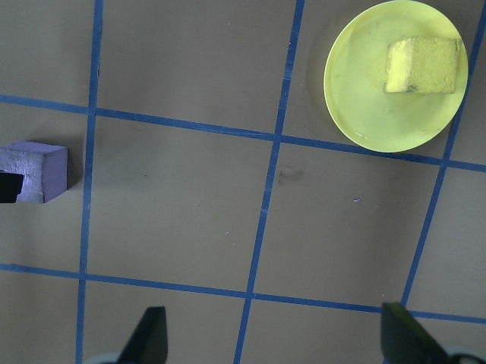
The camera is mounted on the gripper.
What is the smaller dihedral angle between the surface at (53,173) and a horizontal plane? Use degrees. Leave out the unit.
88
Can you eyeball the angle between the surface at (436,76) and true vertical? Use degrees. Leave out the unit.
89
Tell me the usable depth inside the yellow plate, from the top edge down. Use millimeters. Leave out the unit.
15
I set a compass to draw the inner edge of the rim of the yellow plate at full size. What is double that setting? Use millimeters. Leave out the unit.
169
